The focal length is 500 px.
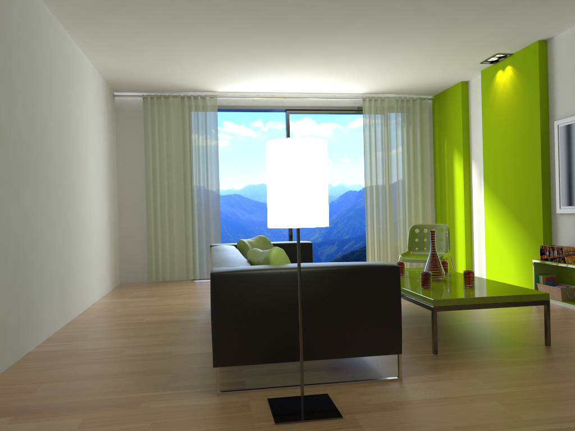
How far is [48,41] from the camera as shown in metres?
4.03

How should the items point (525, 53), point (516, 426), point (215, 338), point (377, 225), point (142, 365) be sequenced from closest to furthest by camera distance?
point (516, 426) < point (215, 338) < point (142, 365) < point (525, 53) < point (377, 225)

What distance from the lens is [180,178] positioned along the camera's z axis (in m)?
6.90

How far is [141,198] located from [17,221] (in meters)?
3.67

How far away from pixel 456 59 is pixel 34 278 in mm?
4895

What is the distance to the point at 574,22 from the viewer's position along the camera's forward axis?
468 centimetres

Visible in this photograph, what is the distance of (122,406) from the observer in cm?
240

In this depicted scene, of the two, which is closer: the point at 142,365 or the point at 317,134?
the point at 142,365

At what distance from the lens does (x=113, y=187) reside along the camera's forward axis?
658 cm

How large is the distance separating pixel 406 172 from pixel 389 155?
14.4 inches

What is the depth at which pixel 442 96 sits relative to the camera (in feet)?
23.8

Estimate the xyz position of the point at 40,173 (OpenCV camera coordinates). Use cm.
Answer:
(-187, -32, 377)

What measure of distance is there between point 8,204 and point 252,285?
1.76 meters

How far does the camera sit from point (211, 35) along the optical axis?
4772 millimetres

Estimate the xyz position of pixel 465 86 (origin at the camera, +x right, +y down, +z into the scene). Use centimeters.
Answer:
(241, -175, 673)

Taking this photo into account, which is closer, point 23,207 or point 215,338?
point 215,338

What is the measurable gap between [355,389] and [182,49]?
3.94 m

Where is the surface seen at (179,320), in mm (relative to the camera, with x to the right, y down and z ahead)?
(-944, 919, 4348)

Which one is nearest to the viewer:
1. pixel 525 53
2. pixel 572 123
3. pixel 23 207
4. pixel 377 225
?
pixel 23 207

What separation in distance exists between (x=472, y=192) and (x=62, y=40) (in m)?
5.19

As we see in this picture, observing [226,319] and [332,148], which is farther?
[332,148]

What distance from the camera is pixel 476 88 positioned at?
6539mm

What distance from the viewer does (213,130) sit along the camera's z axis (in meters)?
6.98
